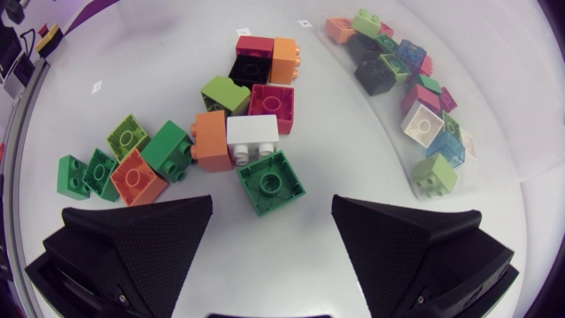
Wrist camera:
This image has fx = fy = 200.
### I'd like the distance from the camera to the point at (124,187).
11.1 cm.

### I'd like the distance from the camera to the dark green brick at (270,182).
12.6 cm.

### I'd like the distance from the camera to the white brick at (253,138).
12.0 cm.

### I'd like the distance from the camera to the point at (250,114).
13.7 cm.

### I'd like the distance from the camera to the point at (178,88).
17.0 cm.

### I'd like the distance from the camera to the point at (144,260).
4.4 cm.

### From the camera, how far is the point at (389,84)?
14.0 cm.

